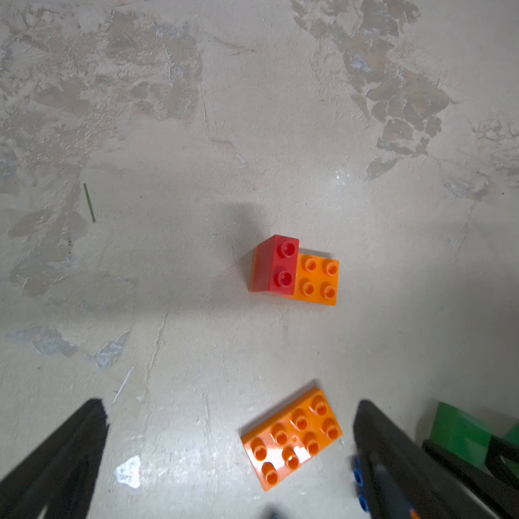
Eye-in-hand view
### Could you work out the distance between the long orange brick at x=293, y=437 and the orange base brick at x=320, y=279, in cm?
Taking depth into account, the long orange brick at x=293, y=437 and the orange base brick at x=320, y=279 are 10.0 cm apart.

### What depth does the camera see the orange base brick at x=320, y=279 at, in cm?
From the lens, the orange base brick at x=320, y=279 is about 20.6 cm away.

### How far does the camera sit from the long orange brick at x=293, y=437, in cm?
The long orange brick at x=293, y=437 is at a depth of 19.1 cm.

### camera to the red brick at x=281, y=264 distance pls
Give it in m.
The red brick at x=281, y=264 is at a depth of 0.174 m.

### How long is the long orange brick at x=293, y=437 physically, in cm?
The longest measurement of the long orange brick at x=293, y=437 is around 6.3 cm.

